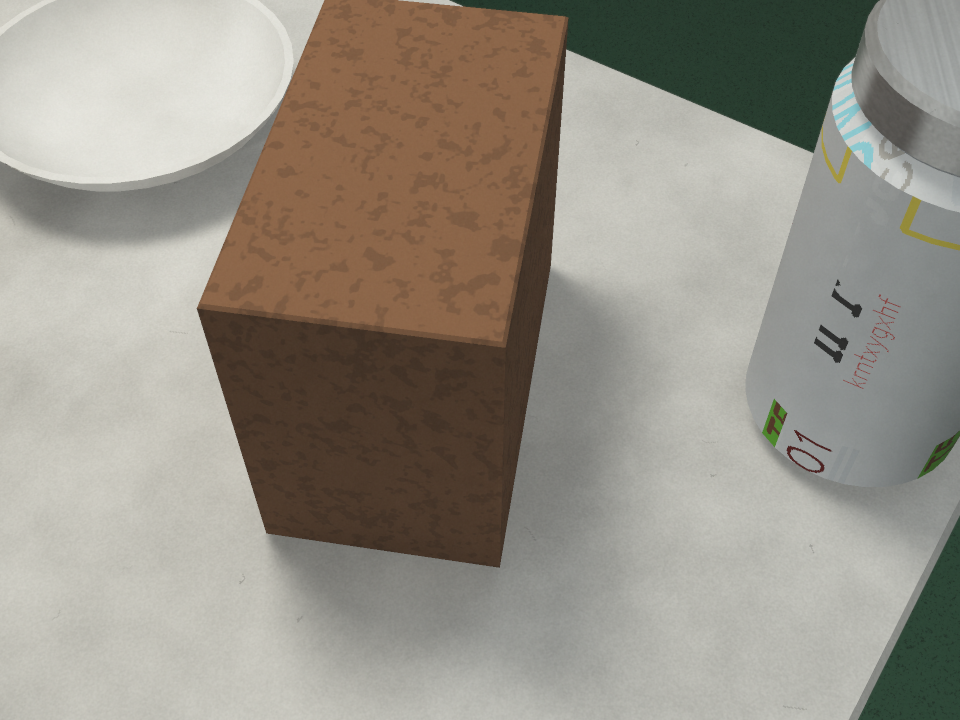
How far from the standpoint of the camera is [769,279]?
367mm

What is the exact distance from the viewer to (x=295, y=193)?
0.253 m

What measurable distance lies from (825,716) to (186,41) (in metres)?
0.325

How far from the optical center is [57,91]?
0.416 meters

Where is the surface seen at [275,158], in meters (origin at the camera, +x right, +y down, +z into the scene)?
(-0.047, -0.046, 0.260)

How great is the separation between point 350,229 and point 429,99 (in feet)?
0.152

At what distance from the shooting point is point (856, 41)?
1797mm

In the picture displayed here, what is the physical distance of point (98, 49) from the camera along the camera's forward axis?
1.403 ft

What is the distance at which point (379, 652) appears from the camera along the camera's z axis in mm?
289

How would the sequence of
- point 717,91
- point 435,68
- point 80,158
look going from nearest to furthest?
1. point 435,68
2. point 80,158
3. point 717,91

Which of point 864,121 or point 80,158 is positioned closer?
point 864,121

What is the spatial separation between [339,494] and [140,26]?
0.778ft

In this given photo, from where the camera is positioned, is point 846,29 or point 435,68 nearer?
point 435,68

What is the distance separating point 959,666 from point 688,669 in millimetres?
1010

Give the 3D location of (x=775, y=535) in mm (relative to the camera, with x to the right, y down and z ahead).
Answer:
(81, 48, 310)

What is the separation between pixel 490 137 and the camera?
0.265 m

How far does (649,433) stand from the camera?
0.330 metres
